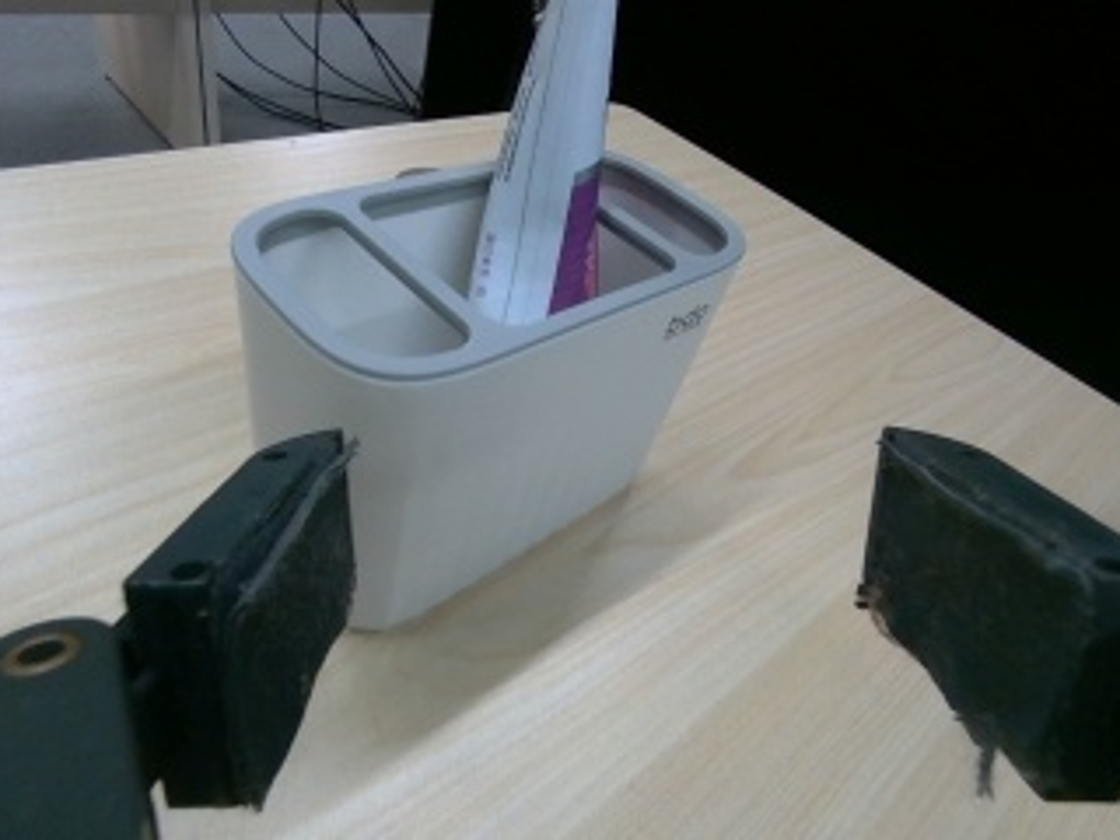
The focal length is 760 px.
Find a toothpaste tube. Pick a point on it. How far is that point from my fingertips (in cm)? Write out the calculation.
Where the fingertips would meet: at (617, 470), depth ≈ 11.4 cm
Toothpaste tube: at (533, 271), depth ≈ 23.1 cm
Forward = object depth - fingertip depth = 23.1 - 11.4 = 11.7 cm
Right of the fingertips ≈ -1.6 cm
Down from the fingertips ≈ -5.3 cm
Distance = √(forward² + right² + down²) = √(11.7² + (-1.6)² + (-5.3)²) = 12.9 cm
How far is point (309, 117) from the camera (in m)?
1.926
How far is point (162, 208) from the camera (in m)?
0.387
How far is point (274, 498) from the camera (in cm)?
8.1
